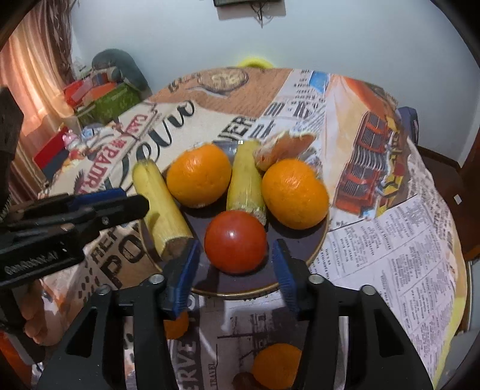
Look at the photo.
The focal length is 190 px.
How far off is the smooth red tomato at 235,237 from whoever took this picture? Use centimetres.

Depth: 12.3 centimetres.

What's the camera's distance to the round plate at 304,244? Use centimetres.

Close to 14.9 centimetres.

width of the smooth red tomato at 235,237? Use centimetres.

About 4.6 centimetres, judging by the image.

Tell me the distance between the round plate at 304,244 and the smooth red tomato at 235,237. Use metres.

0.066 metres or so.

